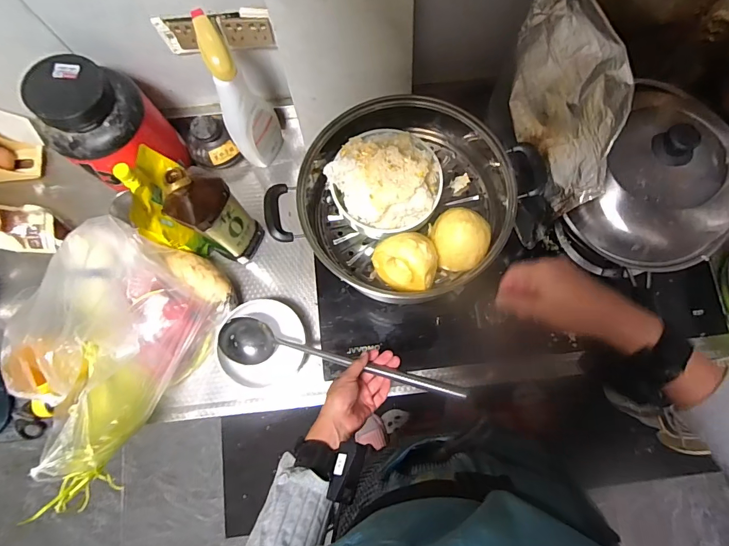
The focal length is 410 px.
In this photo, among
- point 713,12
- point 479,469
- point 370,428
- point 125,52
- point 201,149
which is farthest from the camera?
point 370,428

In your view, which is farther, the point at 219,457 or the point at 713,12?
the point at 219,457

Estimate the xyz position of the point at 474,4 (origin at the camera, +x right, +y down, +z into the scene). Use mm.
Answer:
(173, -418, 640)

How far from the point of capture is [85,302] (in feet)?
2.158

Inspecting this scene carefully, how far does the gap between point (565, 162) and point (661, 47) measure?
0.329 metres

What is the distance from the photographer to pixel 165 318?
70.3 centimetres

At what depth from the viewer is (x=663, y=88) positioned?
2.087 ft

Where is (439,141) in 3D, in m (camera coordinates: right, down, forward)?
(0.122, -0.209, 0.654)

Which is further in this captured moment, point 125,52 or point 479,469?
point 125,52

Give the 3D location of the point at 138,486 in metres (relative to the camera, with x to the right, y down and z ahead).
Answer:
(-0.753, 0.718, 1.409)

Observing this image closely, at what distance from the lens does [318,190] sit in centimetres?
65.4

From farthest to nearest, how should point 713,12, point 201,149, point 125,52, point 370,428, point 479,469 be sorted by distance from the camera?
point 370,428 > point 201,149 > point 125,52 > point 713,12 > point 479,469

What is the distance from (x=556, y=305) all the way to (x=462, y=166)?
1.067ft

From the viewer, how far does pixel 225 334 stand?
2.352 ft

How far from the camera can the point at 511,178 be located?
55.7 centimetres

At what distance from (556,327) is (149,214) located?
1.991ft

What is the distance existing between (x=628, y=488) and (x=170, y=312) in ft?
4.909

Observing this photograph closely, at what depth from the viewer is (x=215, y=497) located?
4.573 ft

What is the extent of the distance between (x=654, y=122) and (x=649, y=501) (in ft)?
4.101

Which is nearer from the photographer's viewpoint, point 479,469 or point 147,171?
point 479,469

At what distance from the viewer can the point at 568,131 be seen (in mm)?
533

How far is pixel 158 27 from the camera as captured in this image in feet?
2.137

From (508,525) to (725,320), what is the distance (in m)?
0.693
